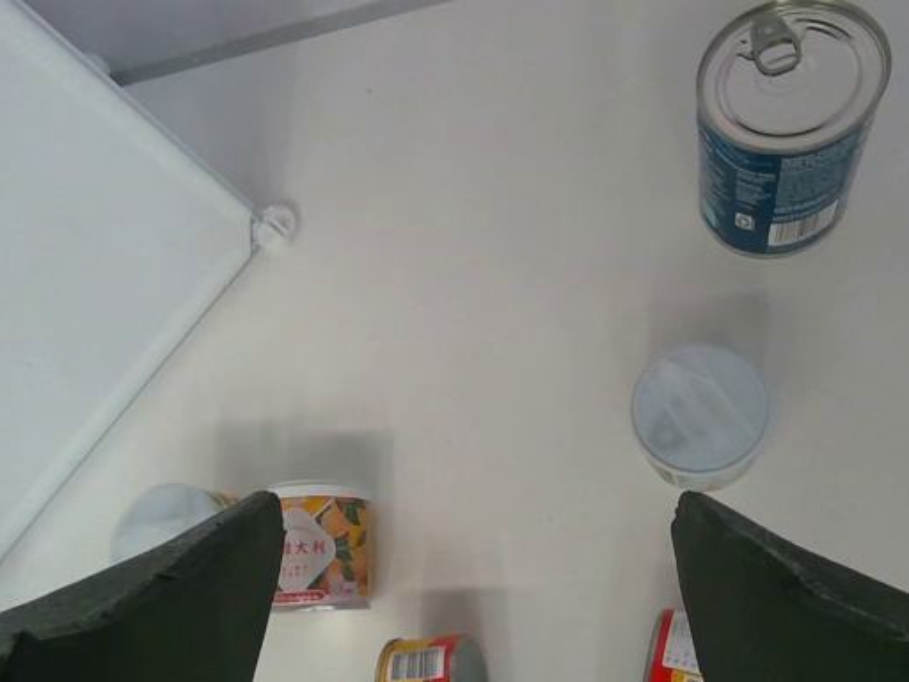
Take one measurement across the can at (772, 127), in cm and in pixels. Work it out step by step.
True size ≈ 7.7 cm
Endpoints: (700, 127), (870, 127)
Size in pixels = 870 - 700 = 170 px
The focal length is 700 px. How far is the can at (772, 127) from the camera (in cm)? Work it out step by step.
Distance from the camera = focal length × true size / size in pixels = 700 × 7.7 / 170 = 31.7 cm
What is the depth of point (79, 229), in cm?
42.0
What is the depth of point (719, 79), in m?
0.340
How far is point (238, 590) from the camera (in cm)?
12.3
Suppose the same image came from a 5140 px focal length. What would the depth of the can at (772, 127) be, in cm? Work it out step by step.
Distance from the camera = focal length × true size / size in pixels = 5140 × 7.7 / 170 = 232.8 cm
